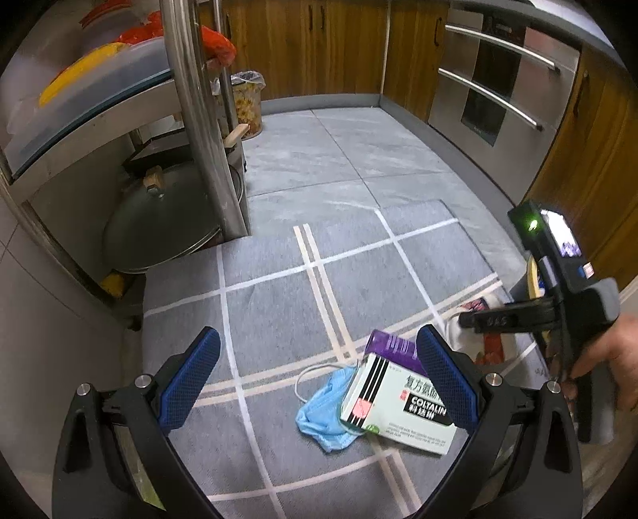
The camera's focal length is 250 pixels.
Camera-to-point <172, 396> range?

I'd estimate 6.3 centimeters.

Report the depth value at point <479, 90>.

Estimated at 53.0 centimeters.

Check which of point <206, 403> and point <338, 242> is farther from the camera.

It's point <338, 242>.

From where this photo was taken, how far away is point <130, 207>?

About 41.4 centimeters.

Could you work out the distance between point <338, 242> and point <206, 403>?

Approximately 26.7 centimeters.

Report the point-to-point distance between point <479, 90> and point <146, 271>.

Best guess: 102.8 centimeters.

